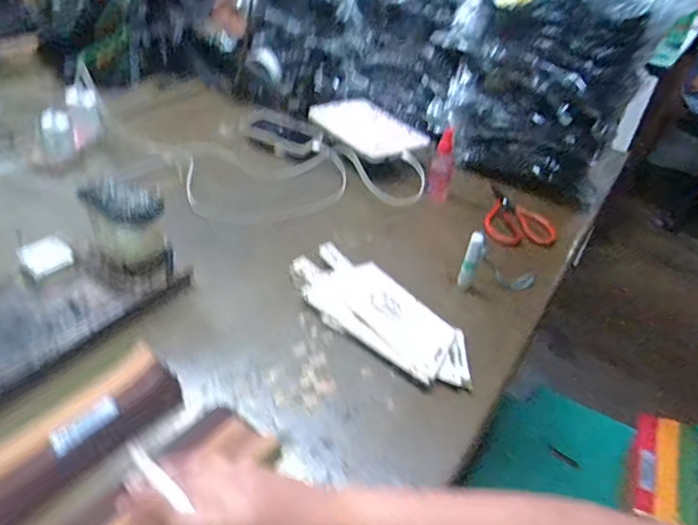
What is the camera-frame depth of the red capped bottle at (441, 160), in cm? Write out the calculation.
Edge pixels: (452, 127), (434, 200)
True size across the view ≈ 12.7 cm
Size in pixels = √((452 − 434)² + (200 − 127)²) = 75 px
Focal length ≈ 500 px
Depth = focal length × true size ÷ size in pixels = 500 × 12.7 ÷ 75 = 84.7 cm
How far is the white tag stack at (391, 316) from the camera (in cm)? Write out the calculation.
Edge pixels: (291, 262), (472, 383)
True size across the view ≈ 26.8 cm
Size in pixels = √((472 − 291)² + (383 − 262)²) = 218 px
Depth = focal length × true size ÷ size in pixels = 500 × 26.8 ÷ 218 = 61.5 cm
